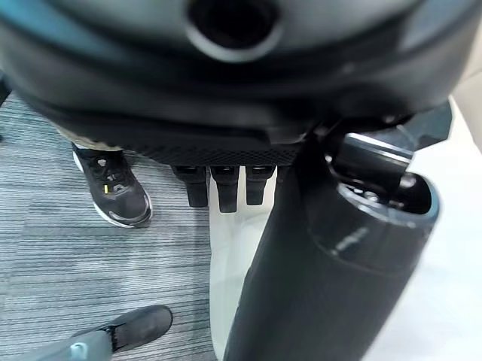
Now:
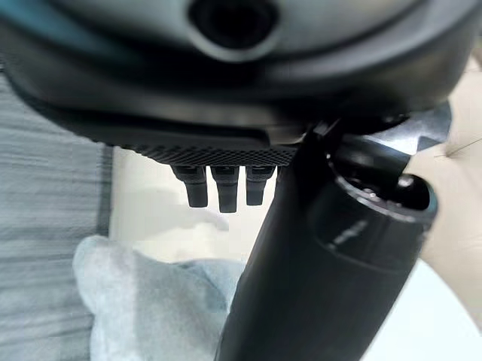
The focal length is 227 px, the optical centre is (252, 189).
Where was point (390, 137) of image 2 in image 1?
moved
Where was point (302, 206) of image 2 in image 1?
on the gripper
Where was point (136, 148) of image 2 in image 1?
on the gripper
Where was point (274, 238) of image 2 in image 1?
on the gripper
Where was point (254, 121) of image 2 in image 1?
on the gripper
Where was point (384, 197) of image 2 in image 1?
on the gripper
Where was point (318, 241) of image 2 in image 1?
on the gripper
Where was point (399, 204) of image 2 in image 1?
on the gripper
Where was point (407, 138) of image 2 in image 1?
moved
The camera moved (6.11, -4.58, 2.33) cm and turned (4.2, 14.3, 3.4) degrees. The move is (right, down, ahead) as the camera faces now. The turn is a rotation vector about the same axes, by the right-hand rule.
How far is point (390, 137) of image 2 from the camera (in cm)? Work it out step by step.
In image 1: it moved, so can't triangulate
Depth by eye ≈ 6.0 cm
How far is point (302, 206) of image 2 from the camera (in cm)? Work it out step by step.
In image 1: it moves with the camera, so can't triangulate
Depth by eye ≈ 6.8 cm
